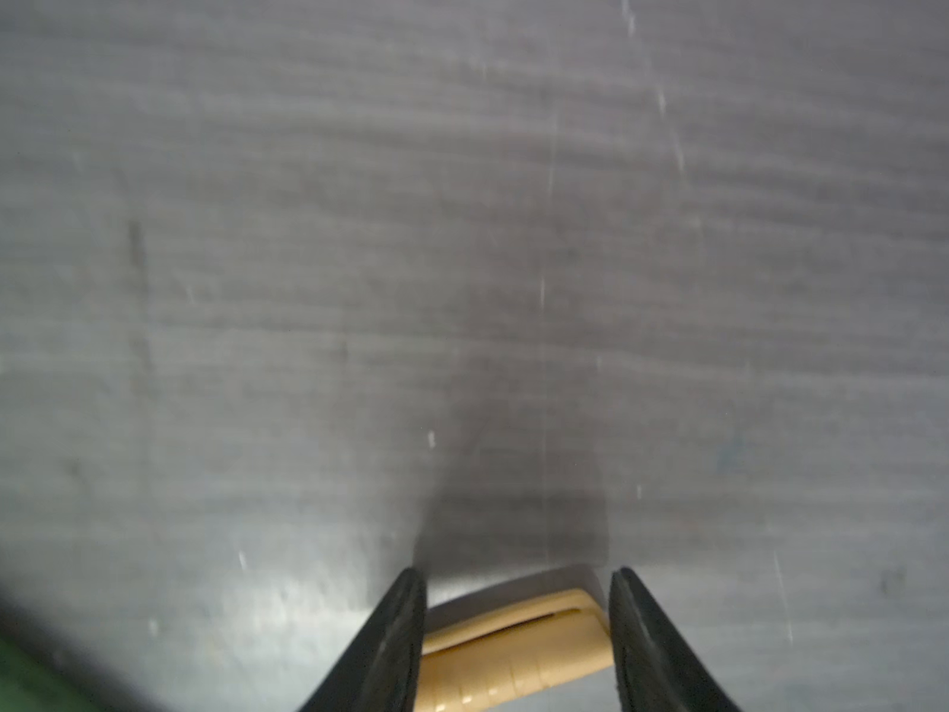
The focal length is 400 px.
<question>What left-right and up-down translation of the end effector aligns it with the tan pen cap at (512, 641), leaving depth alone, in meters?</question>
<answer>Left by 0.001 m and down by 0.013 m.</answer>
